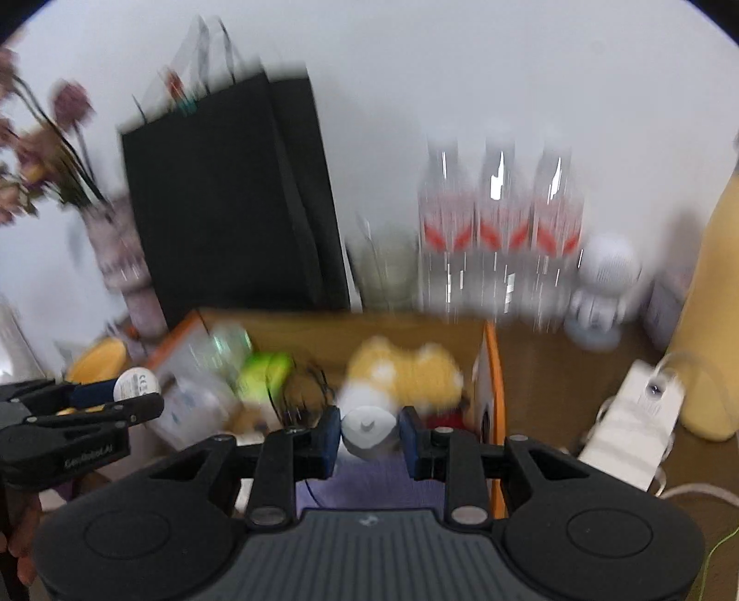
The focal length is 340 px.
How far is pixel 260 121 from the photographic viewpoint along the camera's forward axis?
25.7 cm

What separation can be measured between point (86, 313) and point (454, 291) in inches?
36.65

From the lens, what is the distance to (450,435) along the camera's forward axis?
9.5cm

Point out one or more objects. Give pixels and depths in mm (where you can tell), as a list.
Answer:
- yellow thermos (711,324)
- white charger (633,439): 206 mm

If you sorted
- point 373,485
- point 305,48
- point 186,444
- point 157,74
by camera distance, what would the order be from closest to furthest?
point 373,485 < point 186,444 < point 305,48 < point 157,74

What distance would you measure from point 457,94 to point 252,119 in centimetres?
21.4

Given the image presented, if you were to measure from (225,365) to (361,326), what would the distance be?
147 millimetres

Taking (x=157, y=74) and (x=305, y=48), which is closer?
(x=305, y=48)

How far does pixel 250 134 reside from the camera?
0.27m

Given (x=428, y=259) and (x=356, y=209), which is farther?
(x=356, y=209)

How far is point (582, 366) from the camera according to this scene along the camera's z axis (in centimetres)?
33.2

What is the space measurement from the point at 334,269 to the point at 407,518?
378 mm

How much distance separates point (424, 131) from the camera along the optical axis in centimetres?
33.2

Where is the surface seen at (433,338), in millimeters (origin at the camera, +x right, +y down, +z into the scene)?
(59, 5, 317)

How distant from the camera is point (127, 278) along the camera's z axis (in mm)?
415

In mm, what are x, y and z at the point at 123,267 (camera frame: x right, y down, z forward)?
(-364, -97, 405)

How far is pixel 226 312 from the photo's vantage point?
36.7 cm

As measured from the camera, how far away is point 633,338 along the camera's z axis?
13.89 inches
